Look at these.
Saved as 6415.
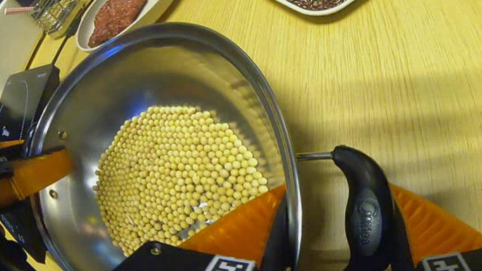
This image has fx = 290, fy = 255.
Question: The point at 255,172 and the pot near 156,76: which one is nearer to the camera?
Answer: the point at 255,172

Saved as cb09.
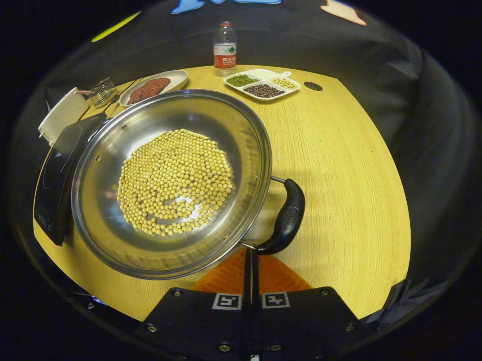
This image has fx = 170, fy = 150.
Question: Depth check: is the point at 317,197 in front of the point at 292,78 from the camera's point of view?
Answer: yes

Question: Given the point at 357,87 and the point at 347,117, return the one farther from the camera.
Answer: the point at 357,87

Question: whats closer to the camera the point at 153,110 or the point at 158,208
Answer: the point at 158,208

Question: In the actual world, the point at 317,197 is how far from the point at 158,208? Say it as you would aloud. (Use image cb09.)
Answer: twenty-one centimetres

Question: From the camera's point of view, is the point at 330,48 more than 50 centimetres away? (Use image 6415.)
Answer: no

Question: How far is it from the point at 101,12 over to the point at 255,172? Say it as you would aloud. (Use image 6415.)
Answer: thirty-nine centimetres

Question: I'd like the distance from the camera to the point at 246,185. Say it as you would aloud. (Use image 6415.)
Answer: twenty centimetres

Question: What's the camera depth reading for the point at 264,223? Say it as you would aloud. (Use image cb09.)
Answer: eighteen centimetres

